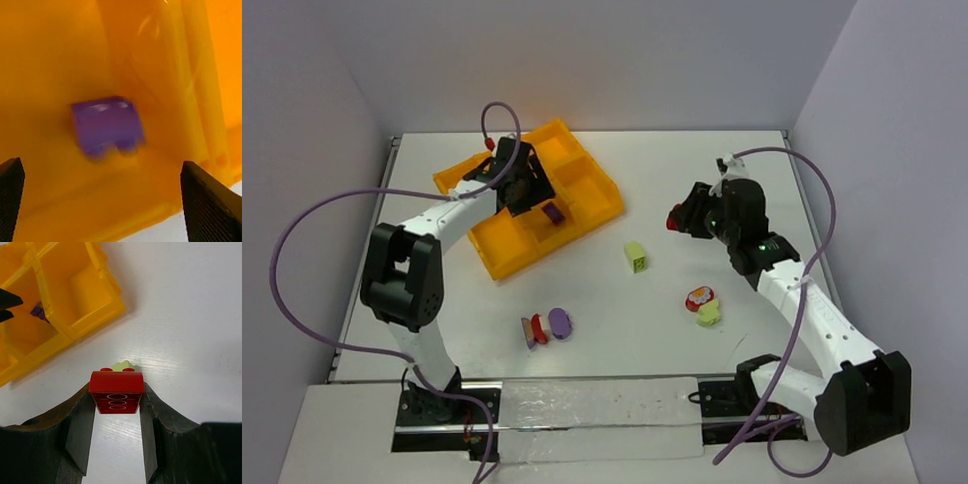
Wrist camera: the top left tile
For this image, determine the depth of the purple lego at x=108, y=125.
0.210 metres.
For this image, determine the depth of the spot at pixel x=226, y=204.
0.098 metres.
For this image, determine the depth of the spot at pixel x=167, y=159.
0.211 metres.
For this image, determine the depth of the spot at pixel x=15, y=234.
0.228 metres.
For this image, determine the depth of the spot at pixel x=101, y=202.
0.240 metres.
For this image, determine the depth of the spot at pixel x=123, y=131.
0.212 metres.
